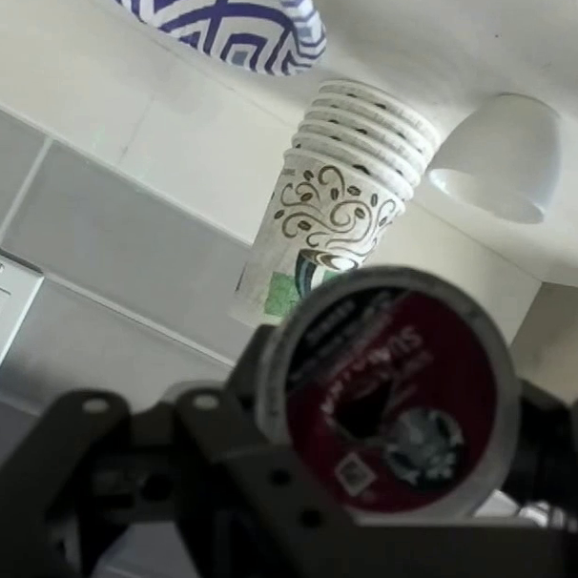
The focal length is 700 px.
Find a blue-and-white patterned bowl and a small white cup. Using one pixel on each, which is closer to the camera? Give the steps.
Blue-and-white patterned bowl: at (220, 19), depth ≈ 38.0 cm
Small white cup: at (504, 153), depth ≈ 33.5 cm
Compare the depths: 33.5 < 38.0
Answer: small white cup
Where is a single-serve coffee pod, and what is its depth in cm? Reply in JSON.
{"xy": [394, 395], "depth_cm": 14.3}
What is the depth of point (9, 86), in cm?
53.7
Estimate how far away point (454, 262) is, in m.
0.666
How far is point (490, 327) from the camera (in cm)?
14.0
